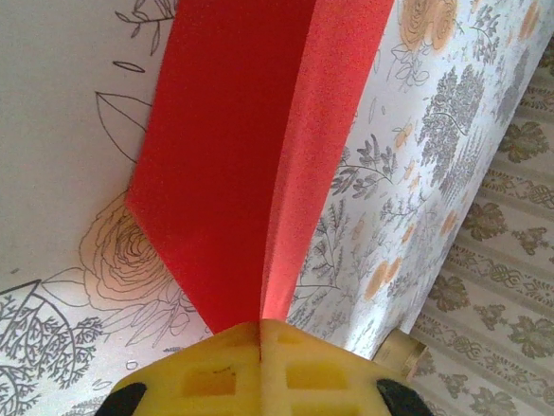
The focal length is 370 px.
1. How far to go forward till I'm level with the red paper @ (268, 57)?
22 millimeters ahead.
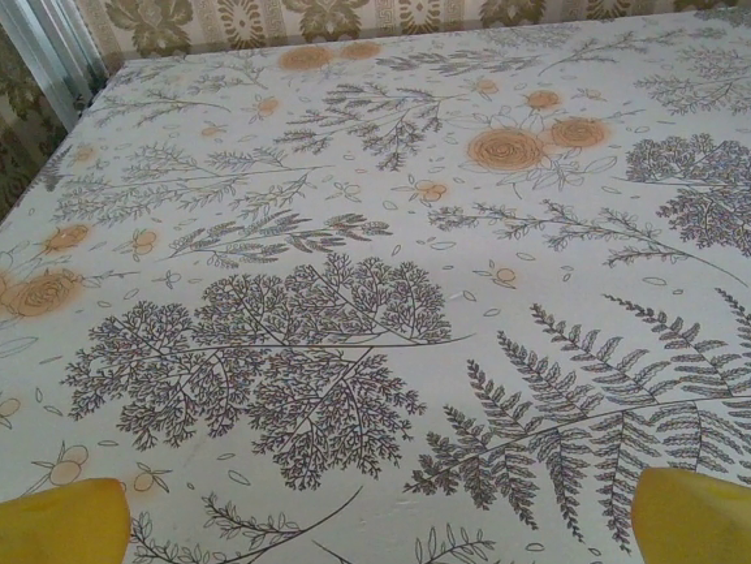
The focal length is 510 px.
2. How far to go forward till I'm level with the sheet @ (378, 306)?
123 millimeters ahead.
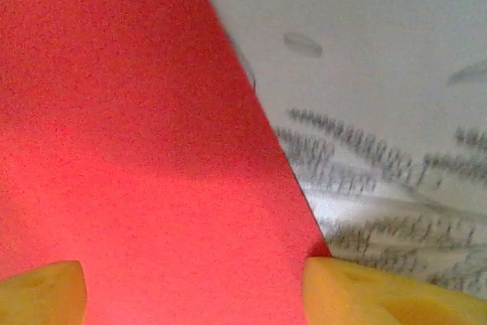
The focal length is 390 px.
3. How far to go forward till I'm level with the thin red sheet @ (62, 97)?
37 millimeters ahead.
